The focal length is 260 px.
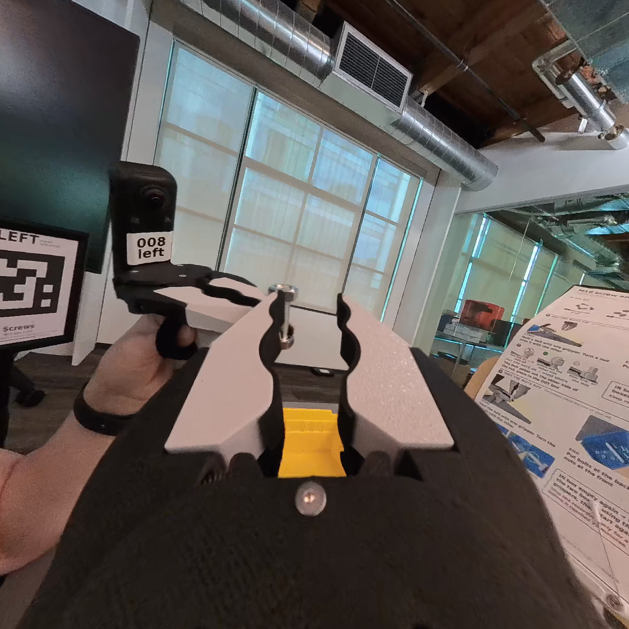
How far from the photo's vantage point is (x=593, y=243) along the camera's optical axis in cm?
401.9

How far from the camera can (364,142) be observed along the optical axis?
10.167 ft

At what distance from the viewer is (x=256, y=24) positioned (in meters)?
1.819

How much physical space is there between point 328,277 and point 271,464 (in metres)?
3.036

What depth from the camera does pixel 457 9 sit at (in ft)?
6.796

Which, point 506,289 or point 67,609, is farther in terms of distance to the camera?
point 506,289

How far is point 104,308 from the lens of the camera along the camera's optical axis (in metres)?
2.384

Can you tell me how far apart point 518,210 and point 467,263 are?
3.183 feet

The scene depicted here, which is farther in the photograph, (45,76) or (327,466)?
(45,76)

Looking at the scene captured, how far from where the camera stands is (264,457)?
348 mm

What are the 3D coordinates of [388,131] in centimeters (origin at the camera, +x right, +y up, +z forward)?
(70.4, 173.8, 250.3)

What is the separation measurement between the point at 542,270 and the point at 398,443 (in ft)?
21.410

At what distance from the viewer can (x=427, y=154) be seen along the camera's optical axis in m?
2.723

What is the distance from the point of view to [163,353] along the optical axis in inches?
7.63

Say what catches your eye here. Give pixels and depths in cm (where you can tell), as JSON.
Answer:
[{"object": "framed card", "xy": [34, 285], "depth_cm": 62.6}, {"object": "yellow bin", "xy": [311, 442], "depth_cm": 60.1}, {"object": "bolt", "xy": [288, 315]}, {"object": "nut", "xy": [283, 290]}, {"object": "dark wristband", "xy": [98, 420], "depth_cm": 23.9}]

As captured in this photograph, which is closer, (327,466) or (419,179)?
(327,466)

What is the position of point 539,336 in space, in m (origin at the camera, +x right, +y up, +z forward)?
(0.406, -0.041, 0.476)

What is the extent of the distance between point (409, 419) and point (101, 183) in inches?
58.61
